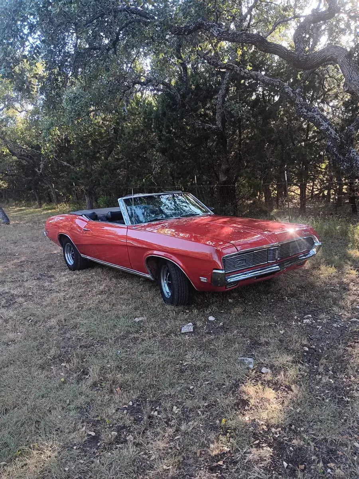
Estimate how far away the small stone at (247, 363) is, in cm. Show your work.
Edge pixels: (240, 357), (251, 369)
Real span ≈ 14.9 cm
Span in the image = √((251 - 240)² + (369 - 357)²) = 16 px
Focal length ≈ 310 px
Distance from the camera = focal length · real span / span in the image = 310 · 14.9 / 16 = 288.7 cm
